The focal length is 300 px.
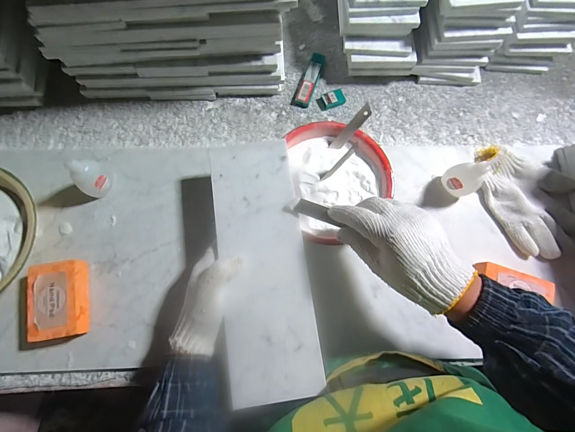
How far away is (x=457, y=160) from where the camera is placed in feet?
1.52

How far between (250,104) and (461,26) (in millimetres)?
329

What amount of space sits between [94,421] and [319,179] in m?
0.86

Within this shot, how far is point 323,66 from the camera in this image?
0.50 m

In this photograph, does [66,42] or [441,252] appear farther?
[66,42]

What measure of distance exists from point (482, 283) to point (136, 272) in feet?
1.35

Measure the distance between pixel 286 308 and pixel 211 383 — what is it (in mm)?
109

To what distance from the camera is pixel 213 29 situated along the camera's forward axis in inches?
15.40

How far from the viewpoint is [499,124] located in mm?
495

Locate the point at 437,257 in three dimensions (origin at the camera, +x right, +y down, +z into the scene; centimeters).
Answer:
(14.2, 4.0, 28.7)

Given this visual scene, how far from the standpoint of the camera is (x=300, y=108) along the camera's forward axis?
19.27 inches

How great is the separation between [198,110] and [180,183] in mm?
129

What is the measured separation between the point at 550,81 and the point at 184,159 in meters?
0.63

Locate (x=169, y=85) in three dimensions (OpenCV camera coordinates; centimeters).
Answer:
(-18.1, -20.0, 46.3)

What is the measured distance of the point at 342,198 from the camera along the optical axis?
406 mm

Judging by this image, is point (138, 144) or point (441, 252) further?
point (138, 144)

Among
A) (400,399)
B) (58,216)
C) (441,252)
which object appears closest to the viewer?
(400,399)

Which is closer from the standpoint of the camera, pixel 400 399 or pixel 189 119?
pixel 400 399

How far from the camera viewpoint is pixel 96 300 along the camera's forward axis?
0.40 metres

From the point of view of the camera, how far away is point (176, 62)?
42.8cm

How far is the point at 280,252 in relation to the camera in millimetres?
365

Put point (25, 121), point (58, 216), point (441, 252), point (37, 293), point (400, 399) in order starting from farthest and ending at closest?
point (25, 121)
point (58, 216)
point (37, 293)
point (441, 252)
point (400, 399)

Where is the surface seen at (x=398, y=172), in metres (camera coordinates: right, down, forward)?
(0.167, -0.066, 0.454)
